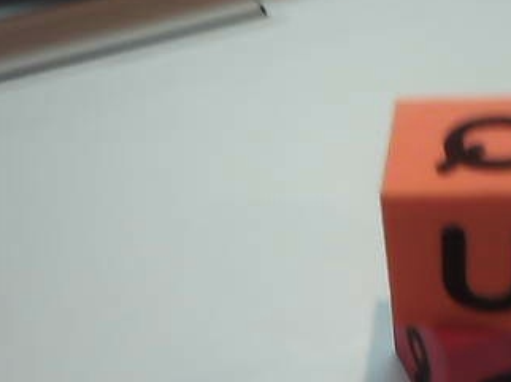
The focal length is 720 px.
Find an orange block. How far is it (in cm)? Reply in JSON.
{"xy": [478, 211], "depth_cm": 19.8}
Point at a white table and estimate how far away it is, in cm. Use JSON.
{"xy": [56, 282], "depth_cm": 34.5}
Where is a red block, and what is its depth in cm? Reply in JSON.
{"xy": [502, 378], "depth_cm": 22.9}
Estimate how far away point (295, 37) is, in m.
0.553
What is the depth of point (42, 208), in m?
0.399
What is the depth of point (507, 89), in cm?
44.5
